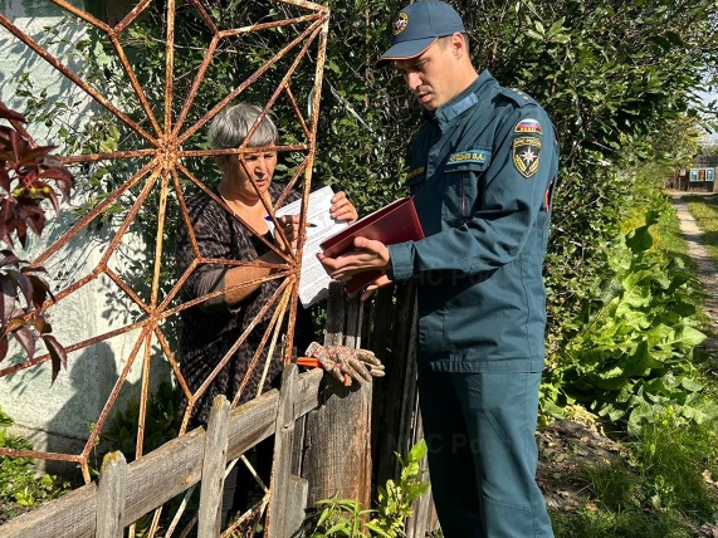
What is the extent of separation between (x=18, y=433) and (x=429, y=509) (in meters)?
2.46

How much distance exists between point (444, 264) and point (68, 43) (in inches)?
99.3

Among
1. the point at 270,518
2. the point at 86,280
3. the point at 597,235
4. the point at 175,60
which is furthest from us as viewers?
the point at 597,235

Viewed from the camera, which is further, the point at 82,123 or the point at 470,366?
the point at 82,123

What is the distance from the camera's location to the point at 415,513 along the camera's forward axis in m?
3.36

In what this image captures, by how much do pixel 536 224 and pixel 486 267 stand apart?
12.8 inches

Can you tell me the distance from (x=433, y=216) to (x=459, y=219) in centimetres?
15

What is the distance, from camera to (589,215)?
4.70 metres

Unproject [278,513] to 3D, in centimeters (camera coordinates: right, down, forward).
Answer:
(-25, 76, 230)

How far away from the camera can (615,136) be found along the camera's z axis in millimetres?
4351

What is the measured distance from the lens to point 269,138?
2700mm

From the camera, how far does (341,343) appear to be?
2592 millimetres

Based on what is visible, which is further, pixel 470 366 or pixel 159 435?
pixel 159 435

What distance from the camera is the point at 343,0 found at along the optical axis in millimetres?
3703

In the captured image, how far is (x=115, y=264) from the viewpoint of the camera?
4079mm

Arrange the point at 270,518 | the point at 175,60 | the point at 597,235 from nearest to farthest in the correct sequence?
1. the point at 270,518
2. the point at 175,60
3. the point at 597,235

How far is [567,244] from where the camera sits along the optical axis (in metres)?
4.77

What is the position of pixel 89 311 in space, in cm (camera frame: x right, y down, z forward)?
(-146, 23, 396)

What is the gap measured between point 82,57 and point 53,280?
1236mm

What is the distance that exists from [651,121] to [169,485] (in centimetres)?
362

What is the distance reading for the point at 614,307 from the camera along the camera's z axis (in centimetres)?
529

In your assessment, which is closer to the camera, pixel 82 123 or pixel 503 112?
pixel 503 112

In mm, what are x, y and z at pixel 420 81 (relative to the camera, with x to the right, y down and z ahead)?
(213, -656, 2609)
